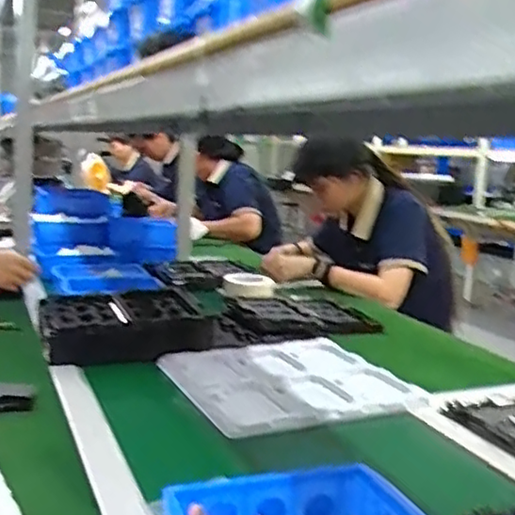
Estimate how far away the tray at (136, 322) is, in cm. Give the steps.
Endpoints: (38, 331), (212, 321)
Real span ~ 30.7 cm
Span in pixels = sqrt((212 - 38)**2 + (331 - 321)**2) = 174 px
Focal length ~ 650 px
Distance = focal length * real span / span in pixels = 650 * 30.7 / 174 = 114.7 cm
